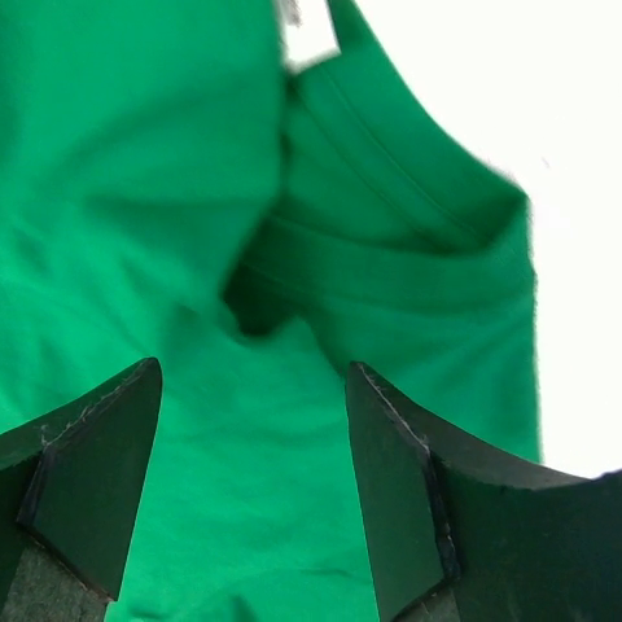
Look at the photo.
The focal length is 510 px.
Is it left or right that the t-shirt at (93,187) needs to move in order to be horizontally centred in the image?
right
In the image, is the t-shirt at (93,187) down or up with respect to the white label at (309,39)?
down
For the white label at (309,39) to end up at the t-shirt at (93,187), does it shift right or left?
left
